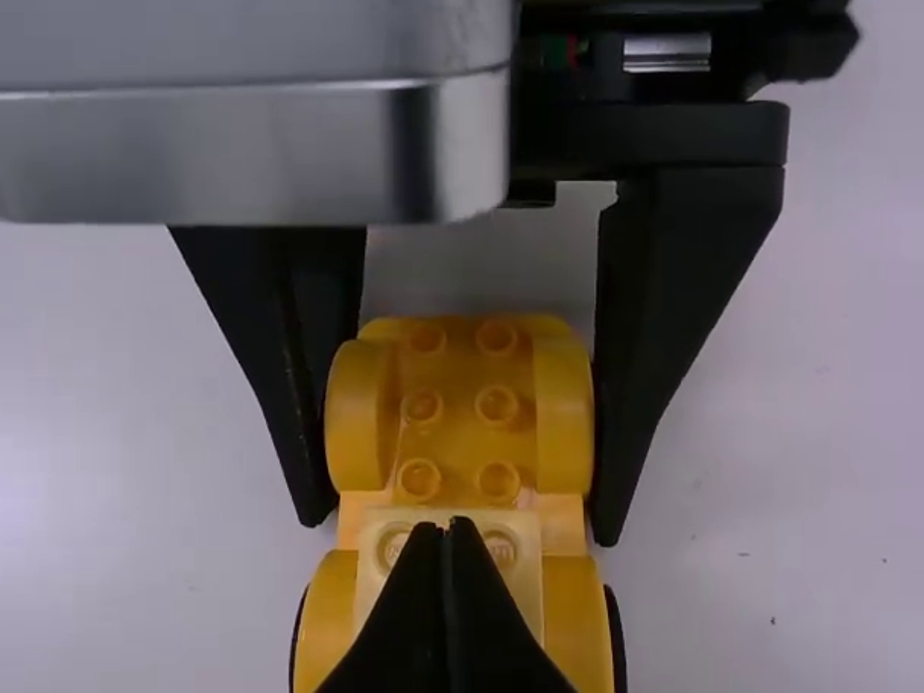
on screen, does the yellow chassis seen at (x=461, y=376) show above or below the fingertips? above
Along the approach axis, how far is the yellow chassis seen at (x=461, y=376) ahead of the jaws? 1.4 inches
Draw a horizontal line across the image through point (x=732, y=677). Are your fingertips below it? no
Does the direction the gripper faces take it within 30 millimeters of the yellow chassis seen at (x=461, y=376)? yes
